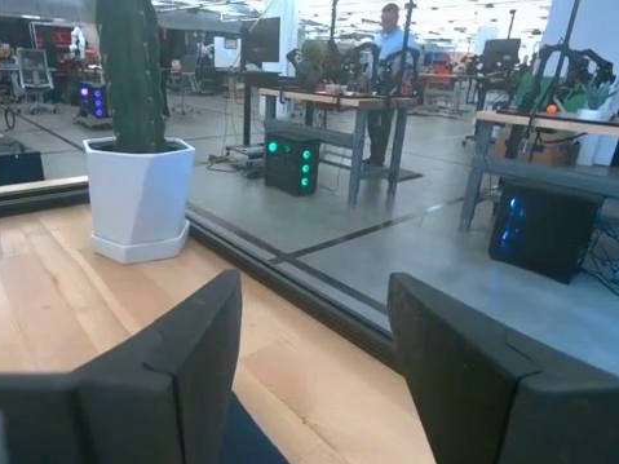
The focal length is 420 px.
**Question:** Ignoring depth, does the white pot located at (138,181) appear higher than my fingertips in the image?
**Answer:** Yes.

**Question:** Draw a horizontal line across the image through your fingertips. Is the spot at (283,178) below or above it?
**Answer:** The spot at (283,178) appears above the fingertips in the image.

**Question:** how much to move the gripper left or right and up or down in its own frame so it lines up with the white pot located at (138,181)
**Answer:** The alignment correction needed for the white pot located at (138,181) in the gripper's own frame is 17.2 centimetres left and 6.3 centimetres down.

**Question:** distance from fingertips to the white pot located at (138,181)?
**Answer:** About 42.7 centimetres from the white pot located at (138,181).

